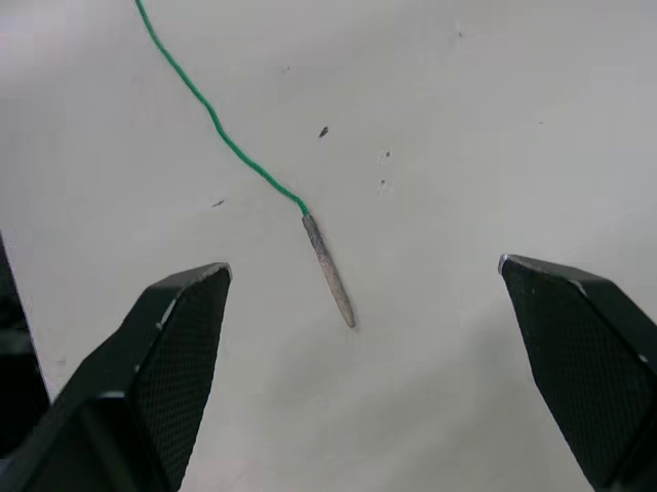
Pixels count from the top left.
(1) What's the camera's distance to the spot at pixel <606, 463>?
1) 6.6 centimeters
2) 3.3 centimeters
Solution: 1)
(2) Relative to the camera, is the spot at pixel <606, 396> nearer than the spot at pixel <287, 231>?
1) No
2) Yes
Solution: 2)
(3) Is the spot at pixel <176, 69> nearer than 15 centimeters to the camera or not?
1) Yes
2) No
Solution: 2)
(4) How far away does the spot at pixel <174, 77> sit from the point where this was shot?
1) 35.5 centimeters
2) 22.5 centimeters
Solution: 2)
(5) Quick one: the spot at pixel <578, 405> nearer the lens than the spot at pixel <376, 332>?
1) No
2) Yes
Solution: 2)
